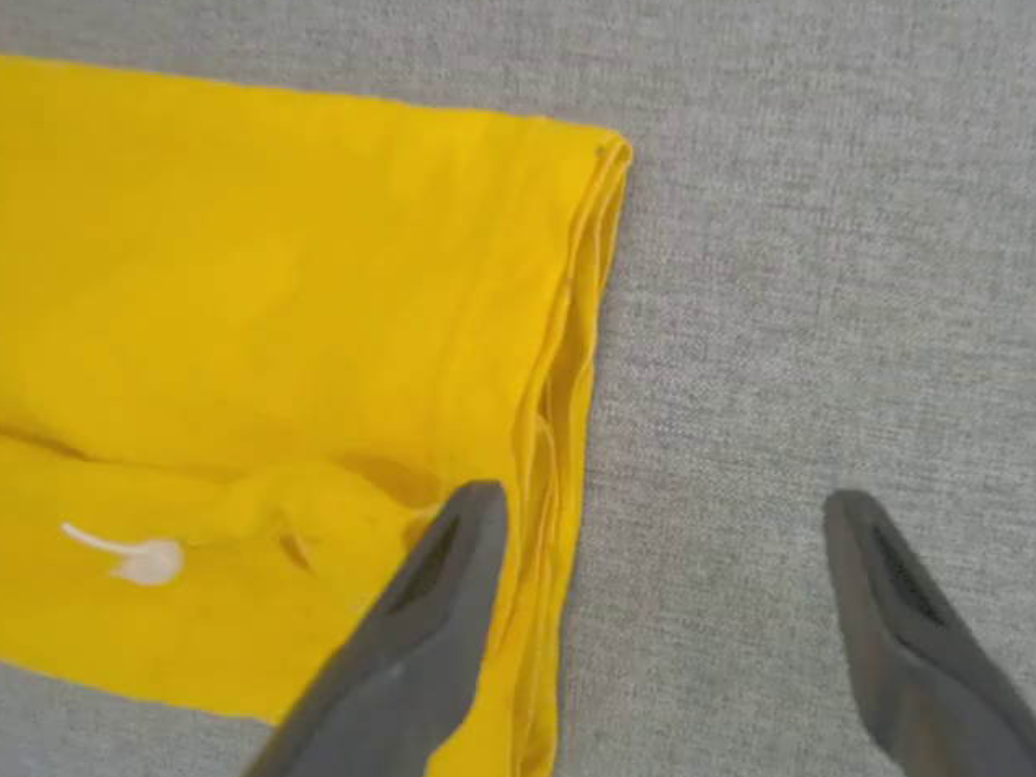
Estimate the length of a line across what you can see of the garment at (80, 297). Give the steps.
Real size ~ 12.6 cm
Opposite edges: (33, 668), (110, 71)
Size in pixels = sqrt((110 - 33)**2 + (668 - 71)**2) = 602 px
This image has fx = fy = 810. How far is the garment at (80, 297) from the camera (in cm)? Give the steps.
Depth = focal length * real size / size in pixels = 810 * 12.6 / 602 = 17.0 cm
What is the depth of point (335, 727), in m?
0.07
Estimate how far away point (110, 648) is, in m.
0.17
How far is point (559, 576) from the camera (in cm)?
14.5
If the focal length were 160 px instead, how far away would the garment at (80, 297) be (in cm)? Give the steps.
Depth = focal length * real size / size in pixels = 160 * 12.6 / 602 = 3.3 cm
